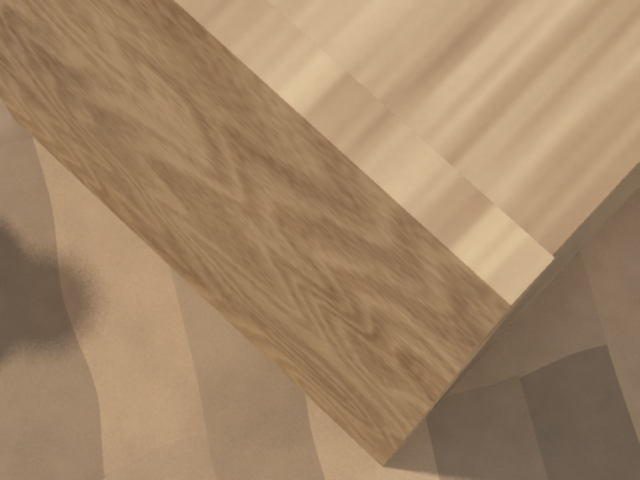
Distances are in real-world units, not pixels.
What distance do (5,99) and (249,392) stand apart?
0.426ft

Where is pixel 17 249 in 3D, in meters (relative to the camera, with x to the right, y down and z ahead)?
(-0.107, 0.003, 0.506)

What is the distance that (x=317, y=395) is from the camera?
0.468 m

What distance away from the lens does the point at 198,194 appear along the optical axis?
0.322 meters

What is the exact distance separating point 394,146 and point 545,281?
1.019ft

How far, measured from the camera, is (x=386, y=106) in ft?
0.644

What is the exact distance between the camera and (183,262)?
0.460 m

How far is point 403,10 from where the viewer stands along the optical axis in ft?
0.654

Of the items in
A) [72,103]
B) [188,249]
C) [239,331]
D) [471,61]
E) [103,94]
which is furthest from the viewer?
[239,331]

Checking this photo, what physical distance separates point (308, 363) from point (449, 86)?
228 mm

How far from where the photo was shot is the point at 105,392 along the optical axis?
49.5 cm

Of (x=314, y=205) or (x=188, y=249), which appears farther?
(x=188, y=249)

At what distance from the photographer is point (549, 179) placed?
194 millimetres

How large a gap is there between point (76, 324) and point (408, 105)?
1.057 feet

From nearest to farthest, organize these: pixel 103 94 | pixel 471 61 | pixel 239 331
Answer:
pixel 471 61
pixel 103 94
pixel 239 331

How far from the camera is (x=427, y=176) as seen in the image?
194mm

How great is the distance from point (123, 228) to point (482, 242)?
0.329 metres

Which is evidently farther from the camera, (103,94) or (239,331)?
(239,331)

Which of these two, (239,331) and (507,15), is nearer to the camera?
(507,15)

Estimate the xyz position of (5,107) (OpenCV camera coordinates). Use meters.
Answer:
(-0.113, -0.048, 0.517)

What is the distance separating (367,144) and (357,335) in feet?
0.387

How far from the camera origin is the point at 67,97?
0.361 metres

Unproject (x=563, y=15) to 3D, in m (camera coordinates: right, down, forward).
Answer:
(0.034, -0.031, 0.200)
